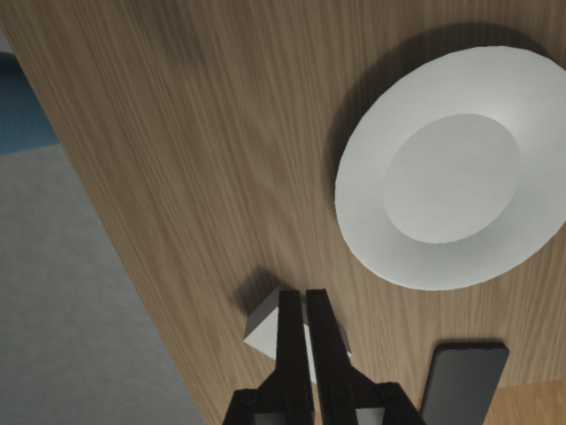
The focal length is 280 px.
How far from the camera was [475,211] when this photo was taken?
226 mm

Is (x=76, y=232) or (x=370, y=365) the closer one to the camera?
(x=370, y=365)

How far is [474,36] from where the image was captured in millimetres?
184

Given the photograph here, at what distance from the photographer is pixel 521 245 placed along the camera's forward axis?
0.746 feet

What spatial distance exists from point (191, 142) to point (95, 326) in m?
1.577

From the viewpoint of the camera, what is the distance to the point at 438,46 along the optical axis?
0.186 m

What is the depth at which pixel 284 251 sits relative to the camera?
247mm

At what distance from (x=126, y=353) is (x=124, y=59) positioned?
1670 mm

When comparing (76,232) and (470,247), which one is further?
(76,232)

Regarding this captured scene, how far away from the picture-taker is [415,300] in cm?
26.6

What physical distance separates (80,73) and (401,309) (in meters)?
0.328

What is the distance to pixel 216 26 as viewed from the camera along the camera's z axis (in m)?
0.183

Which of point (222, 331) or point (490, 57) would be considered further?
point (222, 331)

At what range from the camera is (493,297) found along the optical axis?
26.4 centimetres

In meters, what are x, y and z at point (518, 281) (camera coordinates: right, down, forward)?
(0.217, 0.063, 0.257)

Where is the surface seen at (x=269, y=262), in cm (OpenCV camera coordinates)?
(-1.2, 4.5, 25.1)

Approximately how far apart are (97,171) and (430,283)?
0.290 meters
